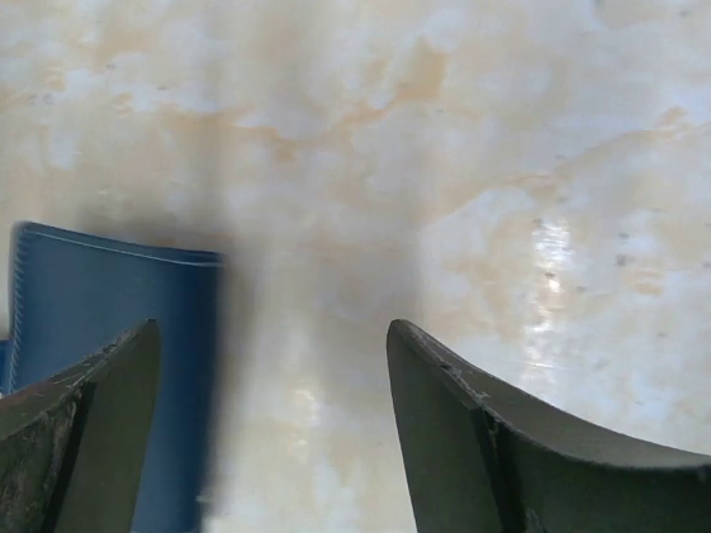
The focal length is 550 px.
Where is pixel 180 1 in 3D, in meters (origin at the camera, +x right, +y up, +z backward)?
(-0.062, 0.095, -0.187)

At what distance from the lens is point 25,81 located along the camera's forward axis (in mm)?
194

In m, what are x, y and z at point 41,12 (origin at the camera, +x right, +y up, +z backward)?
(-0.118, 0.096, -0.191)

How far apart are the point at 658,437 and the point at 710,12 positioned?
13.4cm

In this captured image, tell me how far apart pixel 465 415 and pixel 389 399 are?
10.9 cm

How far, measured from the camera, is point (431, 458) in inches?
4.29

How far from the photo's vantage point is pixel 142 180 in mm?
194

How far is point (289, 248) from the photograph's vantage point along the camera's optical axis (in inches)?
7.62

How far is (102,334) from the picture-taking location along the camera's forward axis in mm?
188

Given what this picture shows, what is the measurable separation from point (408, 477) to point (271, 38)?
146 mm

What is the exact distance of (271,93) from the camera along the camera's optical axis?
0.618 feet

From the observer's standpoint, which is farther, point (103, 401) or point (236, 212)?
point (236, 212)

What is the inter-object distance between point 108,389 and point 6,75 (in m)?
0.162

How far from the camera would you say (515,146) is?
0.185m

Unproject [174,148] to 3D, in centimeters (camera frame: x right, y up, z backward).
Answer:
(-6.6, 4.3, -19.3)

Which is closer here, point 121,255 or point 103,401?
point 103,401

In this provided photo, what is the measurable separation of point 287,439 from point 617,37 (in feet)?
0.571

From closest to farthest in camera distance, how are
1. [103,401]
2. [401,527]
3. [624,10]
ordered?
[103,401], [624,10], [401,527]

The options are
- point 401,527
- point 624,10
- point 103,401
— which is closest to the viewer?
point 103,401

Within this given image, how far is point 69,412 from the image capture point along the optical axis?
8.1 centimetres

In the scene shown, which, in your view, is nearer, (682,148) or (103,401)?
(103,401)

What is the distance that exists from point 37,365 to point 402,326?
139mm

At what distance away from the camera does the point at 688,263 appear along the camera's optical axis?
18.6 centimetres
